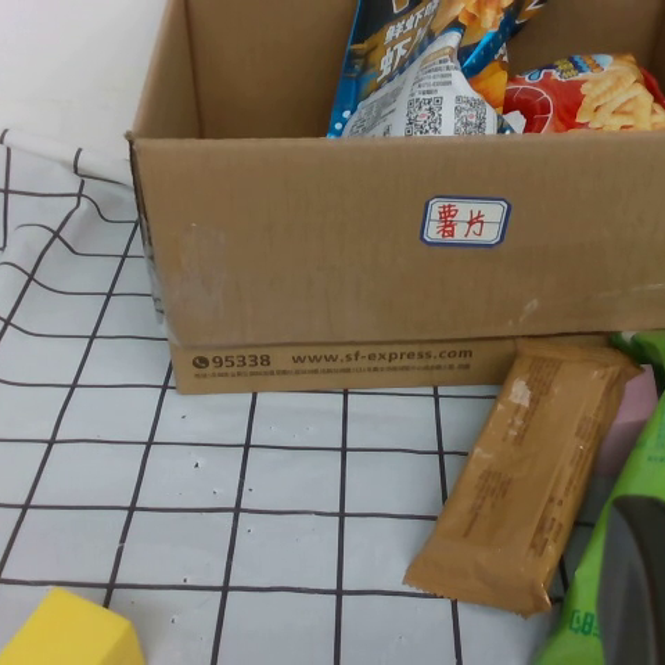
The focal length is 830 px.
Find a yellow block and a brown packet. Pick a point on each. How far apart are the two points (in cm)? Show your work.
Yellow block: pixel (72, 631), depth ≈ 31.5 cm
Brown packet: pixel (493, 547), depth ≈ 35.6 cm
Difference across the image ≈ 16.6 cm
Depth difference = 35.6 - 31.5 = 4.1 cm
Straight-line distance = √(difference across the image² + depth difference²) = √(16.6² + 4.1²) = 17.1 cm
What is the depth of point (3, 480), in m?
0.416
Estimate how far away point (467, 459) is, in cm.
39.1
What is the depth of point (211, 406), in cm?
45.5
